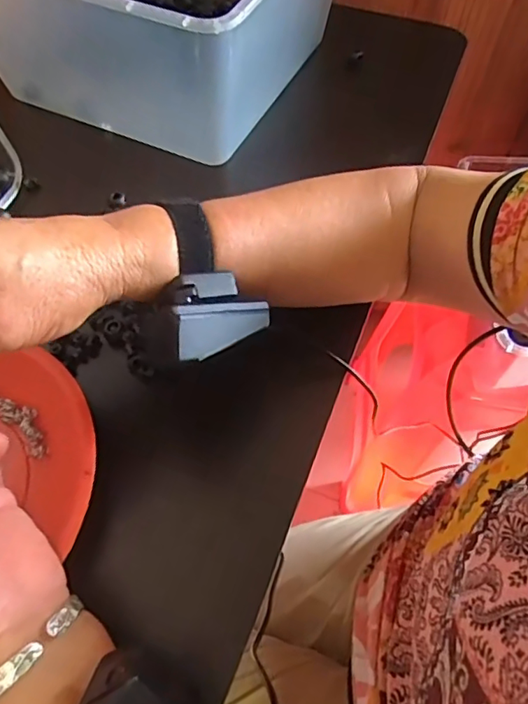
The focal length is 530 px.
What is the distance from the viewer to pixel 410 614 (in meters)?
0.326

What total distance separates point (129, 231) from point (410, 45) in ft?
1.663

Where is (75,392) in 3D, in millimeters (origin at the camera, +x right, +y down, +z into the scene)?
(-117, 24, 330)

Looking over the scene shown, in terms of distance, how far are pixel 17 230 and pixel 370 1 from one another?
0.611m

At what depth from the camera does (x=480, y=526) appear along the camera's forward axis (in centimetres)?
24.9

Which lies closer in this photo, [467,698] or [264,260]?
[467,698]

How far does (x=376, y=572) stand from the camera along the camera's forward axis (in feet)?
1.302

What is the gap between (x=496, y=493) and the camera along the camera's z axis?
0.826 ft

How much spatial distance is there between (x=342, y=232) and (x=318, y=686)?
33.6 centimetres

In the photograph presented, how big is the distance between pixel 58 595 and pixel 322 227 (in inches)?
8.87

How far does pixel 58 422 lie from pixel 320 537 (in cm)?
28.3

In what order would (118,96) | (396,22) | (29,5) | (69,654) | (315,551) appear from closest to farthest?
(69,654)
(29,5)
(118,96)
(315,551)
(396,22)

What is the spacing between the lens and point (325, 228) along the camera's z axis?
302 millimetres

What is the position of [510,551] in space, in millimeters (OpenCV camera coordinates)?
(104, 83, 231)

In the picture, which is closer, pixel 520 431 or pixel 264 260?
pixel 520 431

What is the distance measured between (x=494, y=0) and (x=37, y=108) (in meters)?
0.582

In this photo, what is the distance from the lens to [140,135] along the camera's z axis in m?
0.469

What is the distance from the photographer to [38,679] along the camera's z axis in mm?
211

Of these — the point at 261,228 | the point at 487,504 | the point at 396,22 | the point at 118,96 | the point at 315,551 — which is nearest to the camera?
the point at 487,504

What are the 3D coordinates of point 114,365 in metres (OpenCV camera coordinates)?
(-0.107, 0.008, 0.380)

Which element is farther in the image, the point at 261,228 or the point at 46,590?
the point at 261,228

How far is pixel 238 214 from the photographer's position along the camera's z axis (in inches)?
11.31

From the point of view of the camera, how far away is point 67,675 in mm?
218
